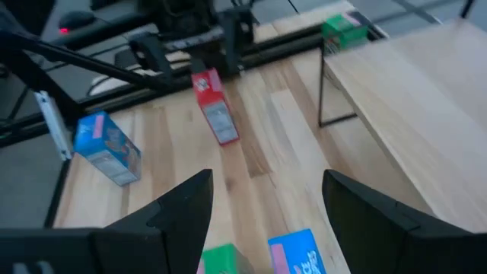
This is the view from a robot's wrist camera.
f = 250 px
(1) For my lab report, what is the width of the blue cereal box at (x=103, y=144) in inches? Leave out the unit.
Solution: 2.9
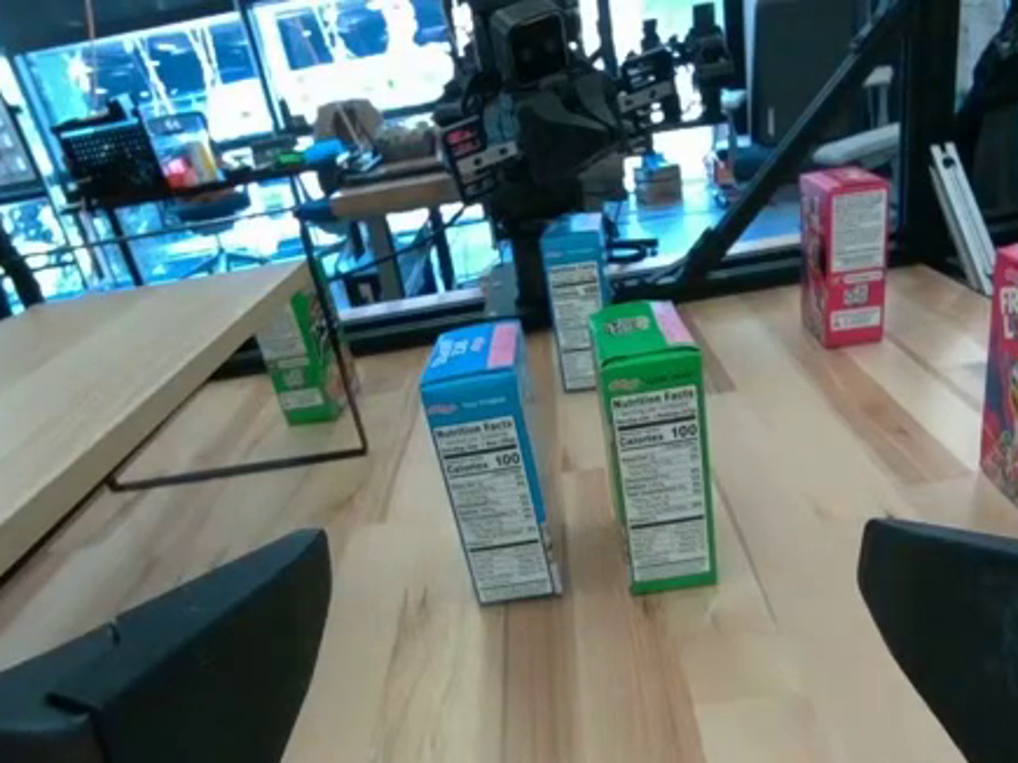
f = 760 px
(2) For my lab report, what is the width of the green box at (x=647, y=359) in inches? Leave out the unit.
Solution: 1.7
